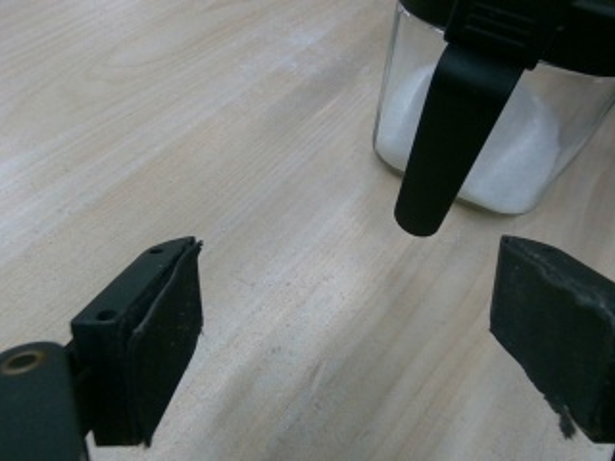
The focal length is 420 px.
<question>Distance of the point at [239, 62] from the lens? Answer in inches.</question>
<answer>8.5 in</answer>
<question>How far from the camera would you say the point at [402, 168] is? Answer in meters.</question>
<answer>0.167 m</answer>
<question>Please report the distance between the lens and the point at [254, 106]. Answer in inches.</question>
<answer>7.7 in</answer>
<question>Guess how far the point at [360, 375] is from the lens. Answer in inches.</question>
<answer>5.1 in</answer>
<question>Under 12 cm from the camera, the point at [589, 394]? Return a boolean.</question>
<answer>true</answer>
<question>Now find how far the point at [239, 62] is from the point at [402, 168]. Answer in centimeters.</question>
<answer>10.7 cm</answer>
